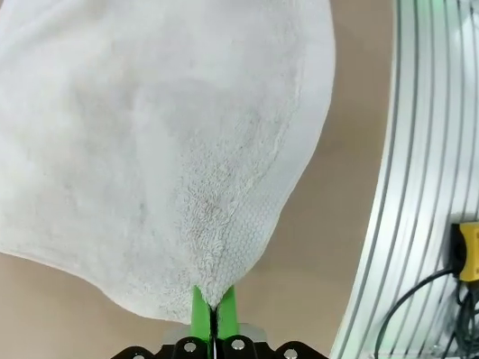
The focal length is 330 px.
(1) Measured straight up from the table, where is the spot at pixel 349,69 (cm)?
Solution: 0.0 cm
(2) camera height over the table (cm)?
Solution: 26.1 cm
